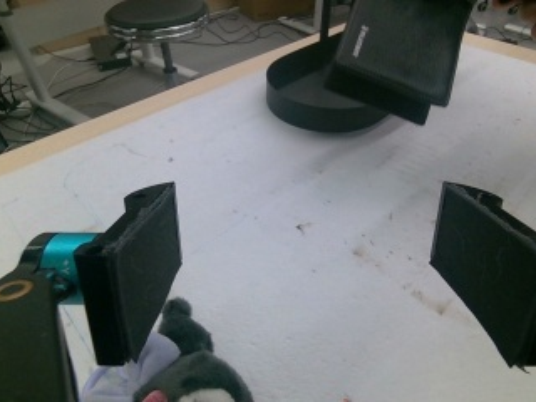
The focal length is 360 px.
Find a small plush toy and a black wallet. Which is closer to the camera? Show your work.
Small plush toy: pixel (200, 379), depth ≈ 15.7 cm
Black wallet: pixel (394, 66), depth ≈ 25.4 cm
Compare the depths: 15.7 < 25.4
Closer to the camera: small plush toy
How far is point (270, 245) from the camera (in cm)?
28.2
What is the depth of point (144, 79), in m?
1.836
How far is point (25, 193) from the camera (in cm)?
32.5
